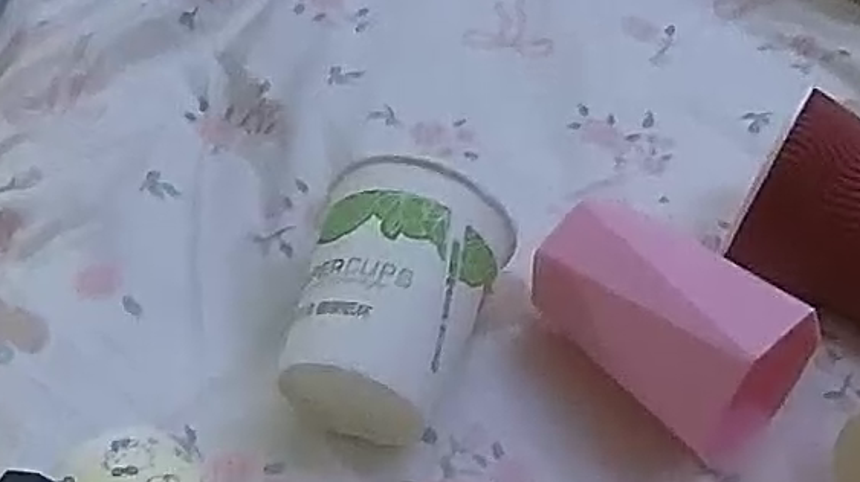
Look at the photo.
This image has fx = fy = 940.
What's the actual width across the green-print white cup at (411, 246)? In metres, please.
0.058m
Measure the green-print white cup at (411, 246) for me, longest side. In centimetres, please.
9.6cm
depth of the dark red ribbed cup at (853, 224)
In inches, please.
13.4in
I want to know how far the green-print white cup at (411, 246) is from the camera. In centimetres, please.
30.4cm
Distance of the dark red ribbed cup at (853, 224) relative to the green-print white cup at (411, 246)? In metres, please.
0.169m
